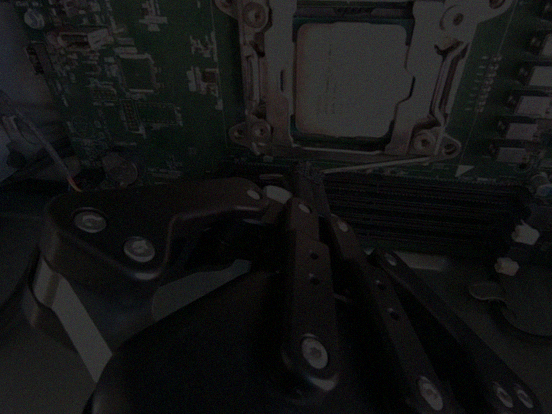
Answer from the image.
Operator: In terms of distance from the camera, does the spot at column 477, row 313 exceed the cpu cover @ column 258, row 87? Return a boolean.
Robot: True
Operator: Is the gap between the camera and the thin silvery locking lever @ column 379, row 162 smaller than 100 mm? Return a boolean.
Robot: False
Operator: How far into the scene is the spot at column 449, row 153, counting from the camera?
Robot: 147 mm.
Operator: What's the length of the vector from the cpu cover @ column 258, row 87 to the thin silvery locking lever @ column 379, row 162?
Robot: 63 mm.
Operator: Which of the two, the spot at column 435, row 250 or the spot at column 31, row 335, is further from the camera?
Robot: The spot at column 435, row 250.
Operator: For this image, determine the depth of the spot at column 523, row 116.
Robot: 131 mm.
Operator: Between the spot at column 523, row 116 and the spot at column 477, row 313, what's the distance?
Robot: 92 mm.
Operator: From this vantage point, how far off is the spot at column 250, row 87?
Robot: 141 mm.
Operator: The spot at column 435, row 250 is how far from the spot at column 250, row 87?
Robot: 127 mm.
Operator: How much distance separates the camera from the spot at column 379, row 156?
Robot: 152 mm.
